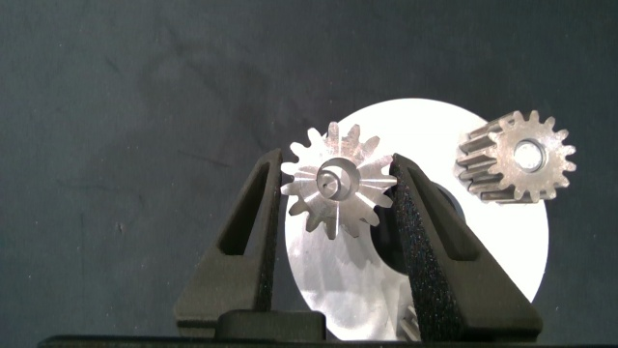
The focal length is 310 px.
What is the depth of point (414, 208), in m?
0.096
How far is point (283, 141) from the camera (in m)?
0.172
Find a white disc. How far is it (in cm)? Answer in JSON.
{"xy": [352, 288], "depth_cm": 15.8}
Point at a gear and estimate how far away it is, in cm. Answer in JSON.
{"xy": [340, 184], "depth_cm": 11.5}
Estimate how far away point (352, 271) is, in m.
0.158
